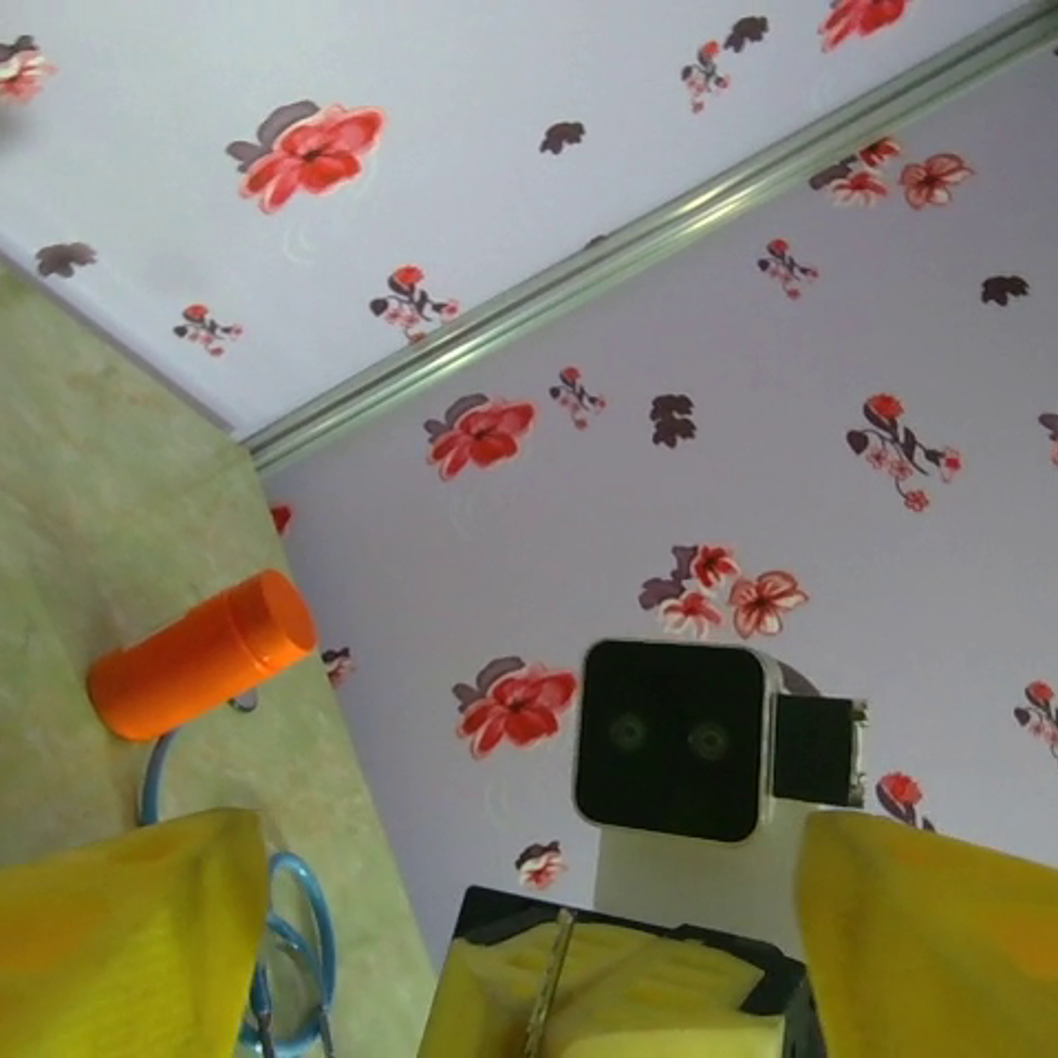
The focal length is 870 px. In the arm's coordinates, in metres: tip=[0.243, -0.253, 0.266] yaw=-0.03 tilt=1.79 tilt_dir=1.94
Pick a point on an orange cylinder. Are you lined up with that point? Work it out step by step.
Orange cylinder: at (252, 629)
Going straight down, the gripper lands: left of the image
Offset right in the image ≈ -0.033 m, after correcting for the viewing angle (in raw pixels, the point is right of the landing spot)
Offset up in the image ≈ 0.338 m
Image right, in the arm's axes = (cos(yaw), sin(yaw)) = (cos(-0.03), sin(-0.03)) = (1.000, -0.030)
Image up, in the arm's axes = (-sin(yaw), cos(yaw)) = (0.030, 1.000)
Move = offset right * image right + offset up * image up = -0.033 * (1.000, -0.030) + 0.338 * (0.030, 1.000) = (-0.023, 0.339) m
Goal = tip + move = (0.243, -0.253) + (-0.023, 0.339) = (0.220, 0.086) m
Distance to move = sqrt((-0.023)^2 + 0.339^2) = 0.340 m
Lined up (within 0.02 m)? 0.340 >= 0.02, so no
